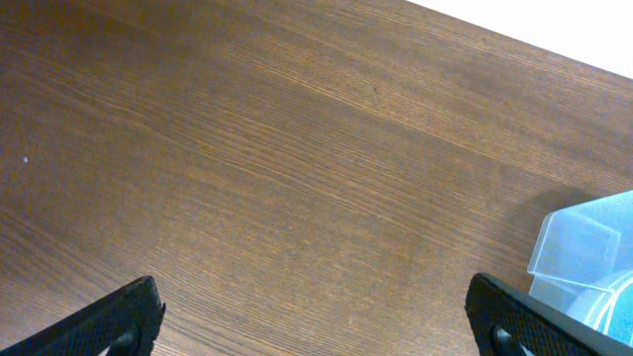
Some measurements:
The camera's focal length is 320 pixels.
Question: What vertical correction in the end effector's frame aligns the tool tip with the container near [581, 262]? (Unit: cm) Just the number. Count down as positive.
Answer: +13

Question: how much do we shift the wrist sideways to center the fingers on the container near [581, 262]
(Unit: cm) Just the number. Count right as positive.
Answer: +25

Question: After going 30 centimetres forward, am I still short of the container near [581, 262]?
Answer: no

